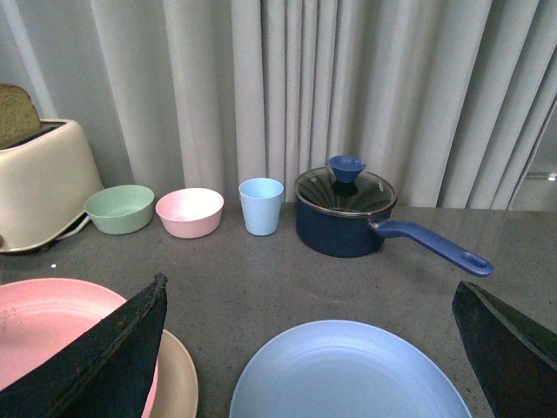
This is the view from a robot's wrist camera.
| the light blue plate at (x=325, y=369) offset left or right of the gripper | right by 4.2 cm |
| Image up/down needed from the gripper's centerline for the light blue plate | down |
| remaining stroke from the gripper tips to the light blue plate | 16.3 cm |
